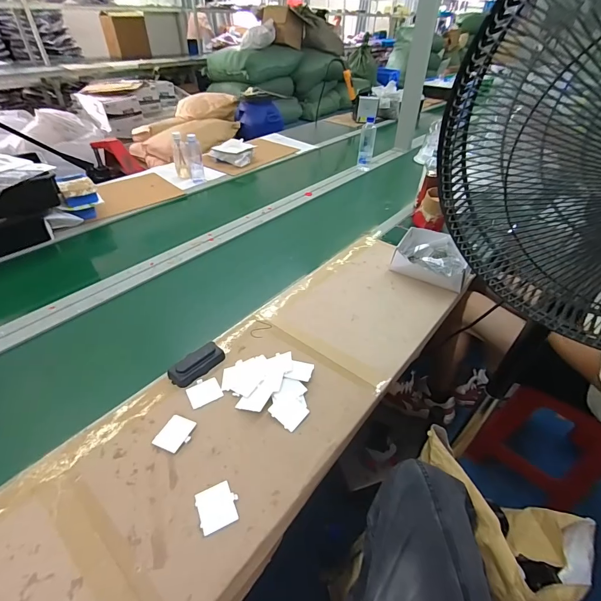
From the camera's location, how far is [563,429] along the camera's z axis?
3.353 feet

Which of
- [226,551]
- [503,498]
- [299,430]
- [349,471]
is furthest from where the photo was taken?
[503,498]

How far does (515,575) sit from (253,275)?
2.523ft

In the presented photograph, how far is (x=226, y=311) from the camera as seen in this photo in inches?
33.46

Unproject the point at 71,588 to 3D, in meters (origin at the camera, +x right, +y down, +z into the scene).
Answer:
(-0.273, 0.343, 0.407)

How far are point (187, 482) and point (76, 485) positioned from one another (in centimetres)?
15.9

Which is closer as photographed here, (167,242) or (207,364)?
(207,364)

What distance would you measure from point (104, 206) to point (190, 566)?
1.099 meters

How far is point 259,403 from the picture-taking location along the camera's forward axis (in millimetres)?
596

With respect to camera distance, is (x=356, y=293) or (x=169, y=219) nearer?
(x=356, y=293)

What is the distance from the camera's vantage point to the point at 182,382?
0.630 metres

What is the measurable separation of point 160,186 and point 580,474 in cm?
176.9

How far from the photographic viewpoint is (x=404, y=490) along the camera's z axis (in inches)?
22.11

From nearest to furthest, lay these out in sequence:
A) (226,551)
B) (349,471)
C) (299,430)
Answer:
(226,551), (299,430), (349,471)

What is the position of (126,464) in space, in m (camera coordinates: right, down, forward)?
(-0.265, 0.250, 0.521)

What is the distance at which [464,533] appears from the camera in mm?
524

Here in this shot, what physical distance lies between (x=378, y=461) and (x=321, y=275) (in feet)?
2.206

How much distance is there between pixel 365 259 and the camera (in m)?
0.980

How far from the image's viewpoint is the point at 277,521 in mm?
471

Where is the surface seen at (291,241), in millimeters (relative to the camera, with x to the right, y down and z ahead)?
(-28, -178, 1039)

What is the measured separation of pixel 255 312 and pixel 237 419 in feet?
0.979

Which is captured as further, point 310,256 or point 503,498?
point 503,498

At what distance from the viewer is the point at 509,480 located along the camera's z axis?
123.4cm
